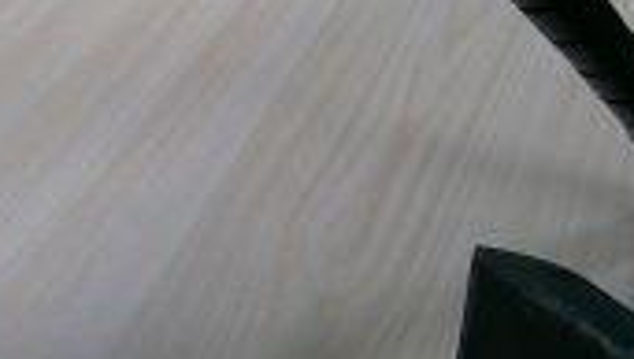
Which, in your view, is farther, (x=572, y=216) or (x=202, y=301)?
(x=572, y=216)

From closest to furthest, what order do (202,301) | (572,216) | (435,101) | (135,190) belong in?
1. (202,301)
2. (135,190)
3. (572,216)
4. (435,101)

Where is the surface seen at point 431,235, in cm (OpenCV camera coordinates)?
(2.8, 1.4, 21.0)

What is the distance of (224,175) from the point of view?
212 millimetres

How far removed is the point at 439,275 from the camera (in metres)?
0.20

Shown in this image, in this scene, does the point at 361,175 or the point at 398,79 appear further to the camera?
the point at 398,79

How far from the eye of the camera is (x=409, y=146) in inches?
9.18

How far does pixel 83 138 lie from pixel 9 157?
0.02 m

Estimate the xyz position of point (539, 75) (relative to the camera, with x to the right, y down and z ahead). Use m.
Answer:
(0.066, -0.031, 0.268)

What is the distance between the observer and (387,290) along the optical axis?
0.19m

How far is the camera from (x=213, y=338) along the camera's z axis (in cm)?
17.5

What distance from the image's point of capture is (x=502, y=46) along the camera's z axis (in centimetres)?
27.7

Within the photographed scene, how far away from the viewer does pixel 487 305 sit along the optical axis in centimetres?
10.2

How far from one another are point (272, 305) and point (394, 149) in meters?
0.07

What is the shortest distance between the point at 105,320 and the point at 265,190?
0.06m

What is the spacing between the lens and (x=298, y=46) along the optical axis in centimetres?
25.9

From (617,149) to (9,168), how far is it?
168 mm

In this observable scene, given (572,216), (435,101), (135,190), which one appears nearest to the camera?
(135,190)

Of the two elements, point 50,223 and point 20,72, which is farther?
point 20,72

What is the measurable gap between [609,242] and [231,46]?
120 mm

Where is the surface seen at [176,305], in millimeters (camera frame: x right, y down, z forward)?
(-32, 29, 180)

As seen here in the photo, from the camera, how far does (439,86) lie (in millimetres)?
255

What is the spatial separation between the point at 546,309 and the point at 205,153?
0.14 meters
